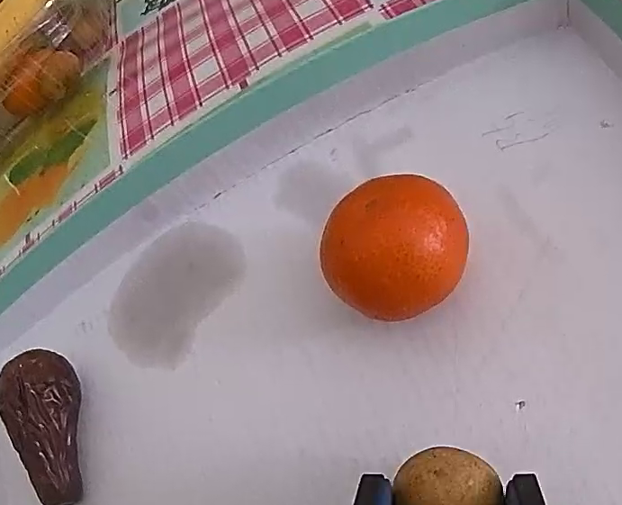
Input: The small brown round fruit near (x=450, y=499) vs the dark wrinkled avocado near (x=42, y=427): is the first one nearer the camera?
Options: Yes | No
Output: Yes
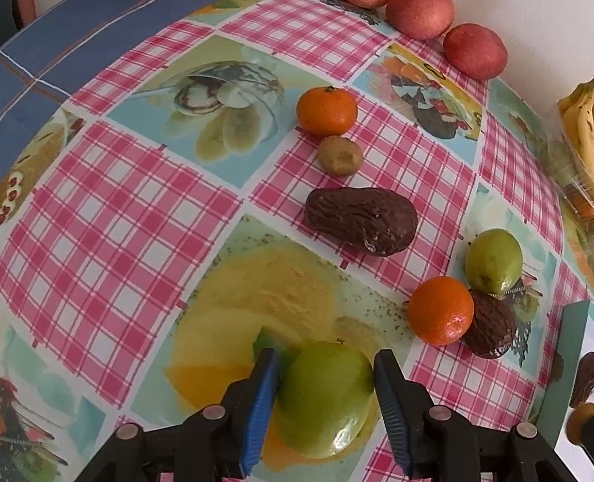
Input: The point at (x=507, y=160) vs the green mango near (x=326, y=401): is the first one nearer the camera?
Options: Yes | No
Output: No
